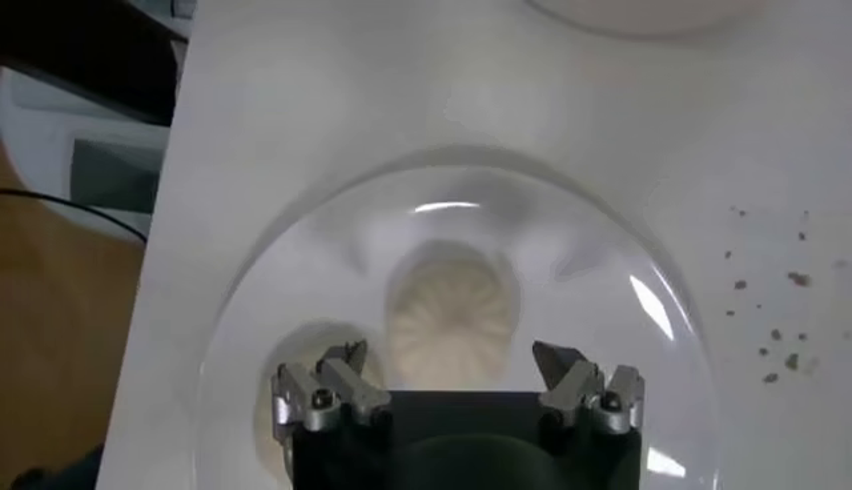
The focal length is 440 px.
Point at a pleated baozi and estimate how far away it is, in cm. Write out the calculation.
Location: (453, 313)
Opposite edges: (388, 324), (514, 324)
Size in pixels = 514 - 388 = 126 px
Actual size ~ 8.3 cm
Depth = focal length * actual size / size in pixels = 440 * 8.3 / 126 = 29.0 cm
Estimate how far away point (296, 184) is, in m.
0.299
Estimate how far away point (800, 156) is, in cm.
30.8
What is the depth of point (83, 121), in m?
0.801
